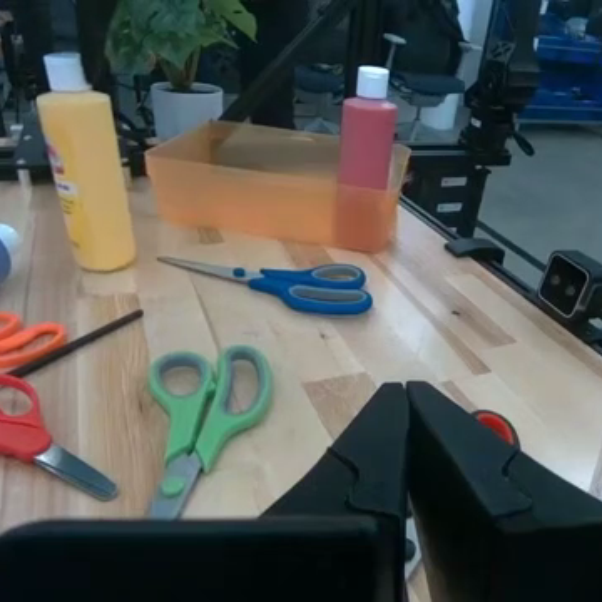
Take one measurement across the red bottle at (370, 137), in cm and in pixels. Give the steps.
Actual size ≈ 16.6 cm
Edges: (363, 249), (375, 67)
Size in the image = sqrt((375 - 363)^2 + (249 - 67)^2) = 182 px
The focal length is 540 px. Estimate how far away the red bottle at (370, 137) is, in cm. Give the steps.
Depth = focal length * actual size / size in the image = 540 * 16.6 / 182 = 49.3 cm
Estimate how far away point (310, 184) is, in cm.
50.9
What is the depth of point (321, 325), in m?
0.418
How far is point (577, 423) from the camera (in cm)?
34.8
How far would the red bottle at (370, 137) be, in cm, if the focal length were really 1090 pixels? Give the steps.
Depth = focal length * actual size / size in the image = 1090 * 16.6 / 182 = 99.4 cm
